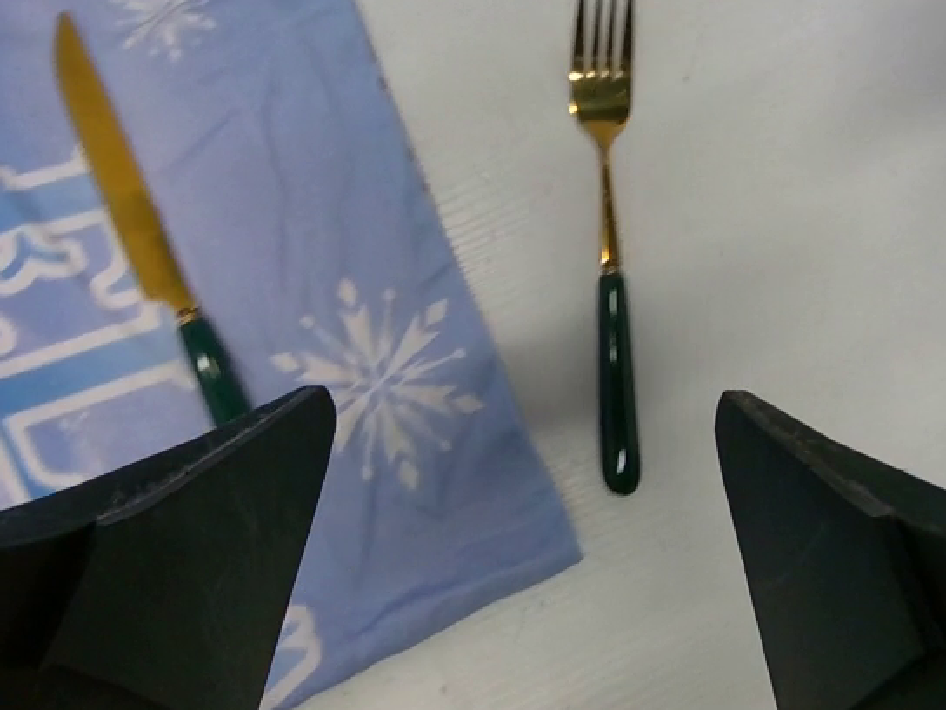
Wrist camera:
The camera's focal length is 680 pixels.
**Nudging the blue placemat at column 214, row 11 so it sits further from the image's vertical centre line means moving it which way, left or right?**
left

**Pushed sideways the short way to the frame's border, which border does the blue placemat at column 214, row 11 hit, right or left?**
left

